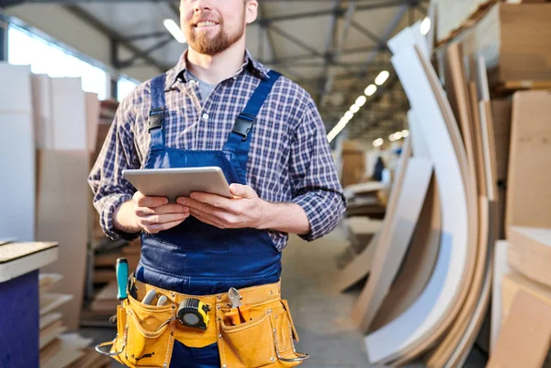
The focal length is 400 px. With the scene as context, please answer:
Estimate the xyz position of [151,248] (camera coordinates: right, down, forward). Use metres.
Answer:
(-0.39, 0.20, 1.25)

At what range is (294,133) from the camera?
52.0 inches

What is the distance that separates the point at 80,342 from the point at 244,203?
5.82 ft

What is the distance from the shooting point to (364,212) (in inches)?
229

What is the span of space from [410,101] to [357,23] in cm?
743

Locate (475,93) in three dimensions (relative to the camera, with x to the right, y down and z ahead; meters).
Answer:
(1.40, -0.64, 2.81)

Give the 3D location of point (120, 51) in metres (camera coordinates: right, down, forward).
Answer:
(-4.29, -3.68, 11.09)

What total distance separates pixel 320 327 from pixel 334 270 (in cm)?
185

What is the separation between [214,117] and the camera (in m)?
1.25

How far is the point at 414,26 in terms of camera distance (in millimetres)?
3000

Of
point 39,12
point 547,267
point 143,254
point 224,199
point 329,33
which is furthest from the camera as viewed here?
point 329,33

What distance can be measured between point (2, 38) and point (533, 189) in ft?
26.1

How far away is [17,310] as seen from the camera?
152 centimetres

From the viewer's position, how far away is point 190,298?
1.15 metres

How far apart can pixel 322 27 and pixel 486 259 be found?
326 inches

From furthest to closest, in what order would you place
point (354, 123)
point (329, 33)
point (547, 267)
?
1. point (354, 123)
2. point (329, 33)
3. point (547, 267)

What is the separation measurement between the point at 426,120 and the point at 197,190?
90.9 inches

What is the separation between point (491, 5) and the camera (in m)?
3.03

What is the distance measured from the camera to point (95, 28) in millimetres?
9695

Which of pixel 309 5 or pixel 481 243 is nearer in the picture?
pixel 481 243

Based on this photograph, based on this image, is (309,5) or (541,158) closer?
(541,158)

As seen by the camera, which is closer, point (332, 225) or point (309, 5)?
point (332, 225)

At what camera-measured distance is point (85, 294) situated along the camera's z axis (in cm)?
354
